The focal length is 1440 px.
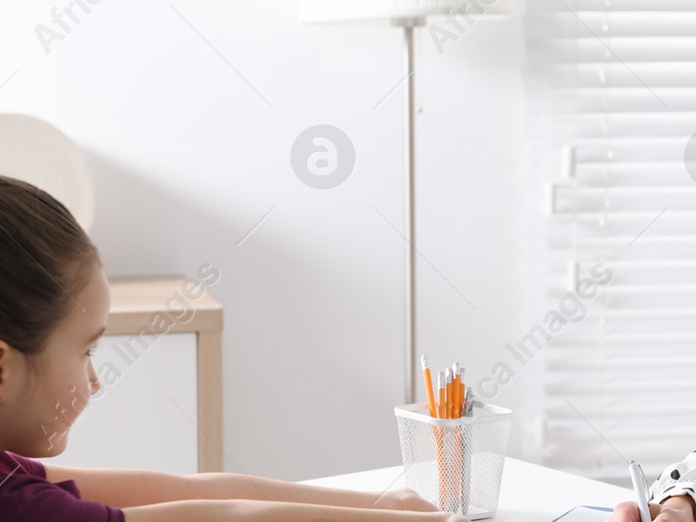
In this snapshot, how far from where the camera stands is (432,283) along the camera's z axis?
300 centimetres

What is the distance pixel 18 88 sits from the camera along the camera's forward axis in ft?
9.36

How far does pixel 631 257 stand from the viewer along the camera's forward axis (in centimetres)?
299

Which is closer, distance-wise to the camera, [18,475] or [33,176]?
[18,475]

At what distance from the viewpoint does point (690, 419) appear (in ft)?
9.91

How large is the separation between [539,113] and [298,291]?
611 mm

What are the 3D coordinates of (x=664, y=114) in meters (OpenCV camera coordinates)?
(0.66, -0.30, 2.97)

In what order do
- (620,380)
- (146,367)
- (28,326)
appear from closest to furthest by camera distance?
(28,326) → (146,367) → (620,380)

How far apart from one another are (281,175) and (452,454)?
1.36 meters

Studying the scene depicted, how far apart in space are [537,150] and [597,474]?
691 millimetres

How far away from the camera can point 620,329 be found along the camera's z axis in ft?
9.85

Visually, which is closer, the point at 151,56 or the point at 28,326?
the point at 28,326

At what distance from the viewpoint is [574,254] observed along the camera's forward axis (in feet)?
9.77

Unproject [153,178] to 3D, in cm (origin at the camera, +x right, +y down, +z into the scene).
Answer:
(-38, -16, 290)

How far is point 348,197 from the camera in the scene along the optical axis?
295cm

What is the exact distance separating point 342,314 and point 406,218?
0.78 ft

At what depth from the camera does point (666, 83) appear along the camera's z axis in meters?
2.97

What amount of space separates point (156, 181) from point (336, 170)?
352 millimetres

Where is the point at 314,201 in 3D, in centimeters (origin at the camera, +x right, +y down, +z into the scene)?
(-7, -12, 294)

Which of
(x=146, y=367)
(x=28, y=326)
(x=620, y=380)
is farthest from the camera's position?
(x=620, y=380)

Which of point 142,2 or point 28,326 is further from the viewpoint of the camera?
point 142,2

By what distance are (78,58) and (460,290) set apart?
88cm

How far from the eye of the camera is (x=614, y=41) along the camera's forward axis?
116 inches
